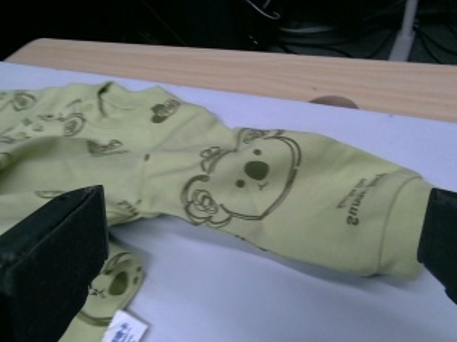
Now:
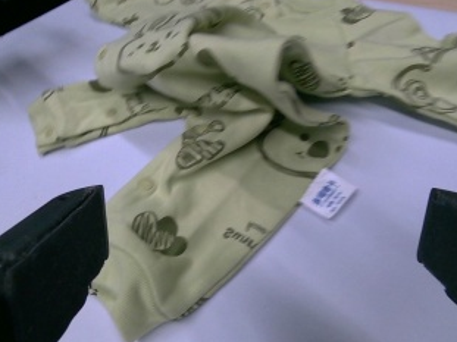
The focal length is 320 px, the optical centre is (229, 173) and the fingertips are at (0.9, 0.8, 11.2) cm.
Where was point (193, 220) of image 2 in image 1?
out of view
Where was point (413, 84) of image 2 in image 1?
[199, 193]
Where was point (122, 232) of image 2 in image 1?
out of view
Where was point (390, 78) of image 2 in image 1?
[177, 193]
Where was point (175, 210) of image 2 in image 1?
out of view
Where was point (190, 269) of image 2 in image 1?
out of view
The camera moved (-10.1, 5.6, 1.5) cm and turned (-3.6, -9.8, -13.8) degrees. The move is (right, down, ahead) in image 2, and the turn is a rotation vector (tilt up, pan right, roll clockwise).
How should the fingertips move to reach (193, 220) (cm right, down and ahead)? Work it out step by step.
In image 1: out of view, so can't triangulate
Depth by eye ≈ 17.4 cm
Right of the camera = (x − centre x) × depth / focal length = (193 − 229) × 17.4 / 320 = -2.0 cm
Down from the camera = (y − centre y) × depth / focal length = (220 − 173) × 17.4 / 320 = 2.6 cm
Offset = (right, down, depth) − fingertips = (-2.0, 2.6, 17.4) − (0.9, 0.8, 11.2) = (-2.9, 1.8, 6.2) cm
Is that point where the fingertips would close? no
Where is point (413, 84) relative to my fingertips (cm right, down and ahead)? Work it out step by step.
In image 1: (199, 193)
Lens distortion: small
Corrected for the turn = (199, 193) rotated by (3.6, 9.8, 13.8) degrees = (252, 172)
Shift in x = 252 − 413 = -161 px
Pixels from centre = 252 − 229 = 23 px
Depth = (focal length × move right − pixels from centre × move ahead) / shift = (320 × (-10.1) − 23 × 1.5) / (-161) = (-3232 − 34.5) / (-161) = -3266.5 / (-161) = 20.3 cm
Right of the camera = (x − centre x) × depth / focal length = (413 − 229) × 20.3 / 320 = 11.7 cm
Down from the camera = (y − centre y) × depth / focal length = (84 − 173) × 20.3 / 320 = -5.6 cm
Offset = (right, down, depth) − fingertips = (11.7, -5.6, 20.3) − (0.9, 0.8, 11.2) = (10.8, -6.4, 9.1) cm
Is that point where the fingertips would close? no
